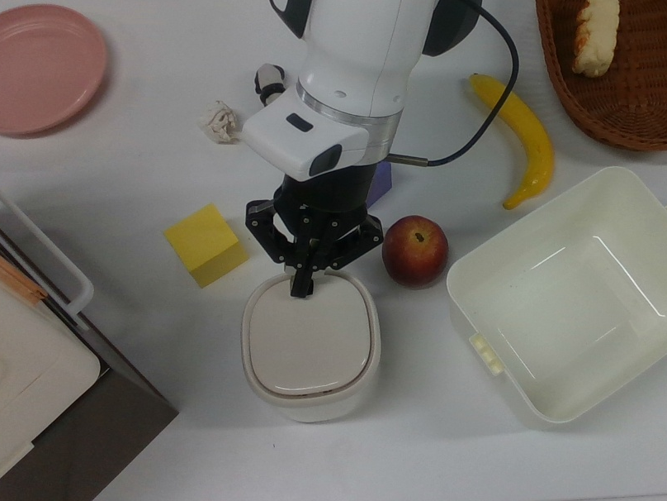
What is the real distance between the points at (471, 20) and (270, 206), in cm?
23.9
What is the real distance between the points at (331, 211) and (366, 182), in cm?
3.8
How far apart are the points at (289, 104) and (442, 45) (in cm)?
15.9
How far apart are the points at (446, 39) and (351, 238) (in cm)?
20.3
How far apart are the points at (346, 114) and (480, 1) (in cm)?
17.5
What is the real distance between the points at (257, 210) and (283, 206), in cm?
2.8
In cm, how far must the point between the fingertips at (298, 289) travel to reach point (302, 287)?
1.3
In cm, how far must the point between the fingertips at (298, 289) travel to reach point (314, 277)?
2.9
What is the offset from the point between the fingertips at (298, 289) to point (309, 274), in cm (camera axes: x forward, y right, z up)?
-2.7, 1.5, 1.8
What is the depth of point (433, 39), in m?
0.638
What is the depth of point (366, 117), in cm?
55.8
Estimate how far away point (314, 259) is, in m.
0.682
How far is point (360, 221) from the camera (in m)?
0.663
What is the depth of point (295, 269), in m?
0.686
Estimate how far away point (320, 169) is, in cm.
55.2
